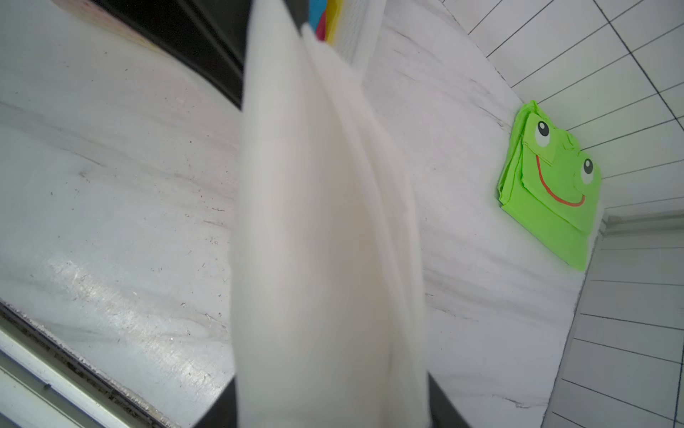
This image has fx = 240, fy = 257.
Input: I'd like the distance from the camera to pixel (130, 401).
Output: About 21.6 centimeters
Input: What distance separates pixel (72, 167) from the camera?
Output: About 23.2 centimeters
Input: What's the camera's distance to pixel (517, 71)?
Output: About 47.6 centimeters
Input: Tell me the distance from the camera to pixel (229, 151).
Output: About 28.3 centimeters
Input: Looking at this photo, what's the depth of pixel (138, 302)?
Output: About 23.1 centimeters
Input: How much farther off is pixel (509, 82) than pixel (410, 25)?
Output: About 6.8 centimeters
